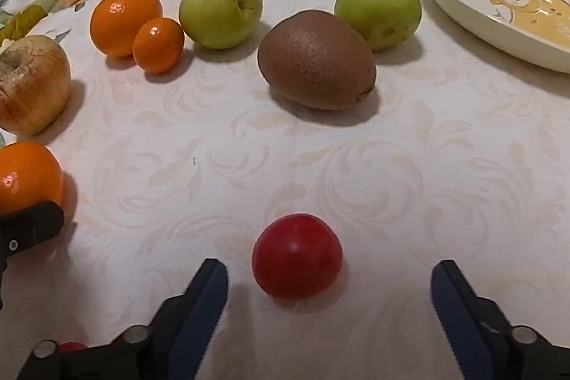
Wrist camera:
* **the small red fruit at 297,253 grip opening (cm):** 3
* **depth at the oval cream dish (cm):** 25
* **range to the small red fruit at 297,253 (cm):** 11
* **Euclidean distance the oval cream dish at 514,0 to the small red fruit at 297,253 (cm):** 29
